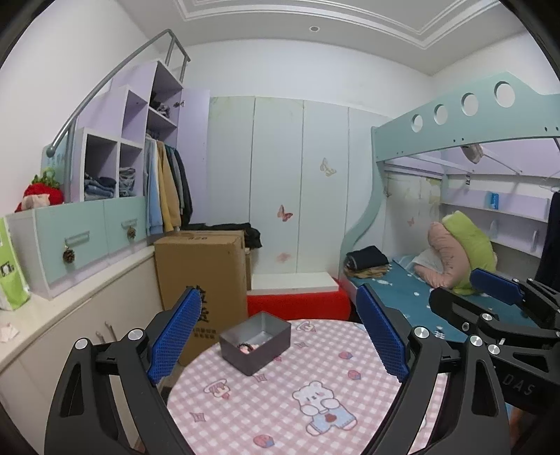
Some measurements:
Prompt: What's the camera depth reading for the tall cardboard box at pixel (201, 276)? Report lengths in meters. Answer in JSON.
Response: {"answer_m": 1.02}

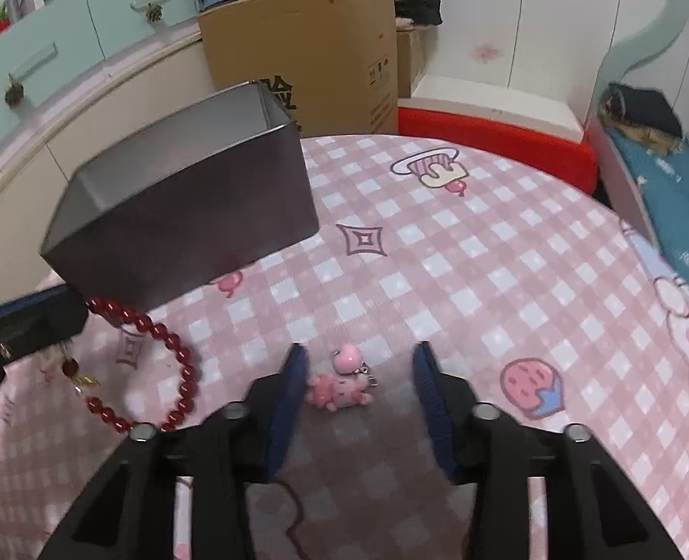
Prompt: What's the camera depth reading for the spot at (274, 406)? Report lengths in meters. Answer in JSON.
Response: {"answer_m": 0.08}

